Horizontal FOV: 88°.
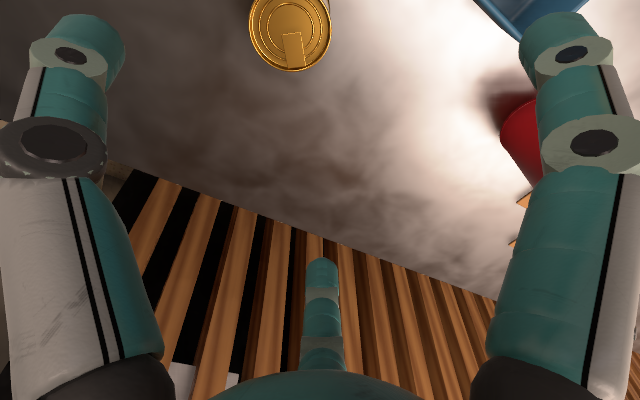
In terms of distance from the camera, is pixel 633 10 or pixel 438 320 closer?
pixel 633 10

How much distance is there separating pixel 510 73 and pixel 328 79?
16.5 cm

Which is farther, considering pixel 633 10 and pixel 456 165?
pixel 456 165

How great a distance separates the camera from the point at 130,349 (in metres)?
0.050

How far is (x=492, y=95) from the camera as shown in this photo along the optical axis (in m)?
0.314

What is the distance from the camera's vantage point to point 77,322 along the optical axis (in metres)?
0.048

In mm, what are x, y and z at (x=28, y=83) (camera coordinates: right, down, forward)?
(-66, -26, 75)

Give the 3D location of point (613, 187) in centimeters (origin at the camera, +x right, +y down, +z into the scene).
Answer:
(5.1, -0.2, 5.8)

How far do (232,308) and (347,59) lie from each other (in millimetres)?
789

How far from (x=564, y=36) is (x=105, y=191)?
179.3 centimetres

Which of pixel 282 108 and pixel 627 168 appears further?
pixel 282 108

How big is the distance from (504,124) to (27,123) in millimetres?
366

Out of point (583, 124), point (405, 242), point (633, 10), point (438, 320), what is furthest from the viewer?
point (438, 320)

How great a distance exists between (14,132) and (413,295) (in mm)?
1467

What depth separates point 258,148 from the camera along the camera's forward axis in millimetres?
355

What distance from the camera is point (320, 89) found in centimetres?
31.0

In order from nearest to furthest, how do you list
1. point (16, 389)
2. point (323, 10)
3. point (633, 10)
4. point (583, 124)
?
point (16, 389) < point (583, 124) < point (323, 10) < point (633, 10)

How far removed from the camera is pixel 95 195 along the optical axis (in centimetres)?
6.3

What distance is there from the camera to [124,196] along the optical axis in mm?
1138

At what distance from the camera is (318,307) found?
0.155m

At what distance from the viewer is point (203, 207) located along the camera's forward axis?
1.075 metres

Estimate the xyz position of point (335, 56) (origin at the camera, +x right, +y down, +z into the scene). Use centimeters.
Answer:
(1.4, -12.5, 28.9)

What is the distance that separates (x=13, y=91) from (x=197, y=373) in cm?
67.7
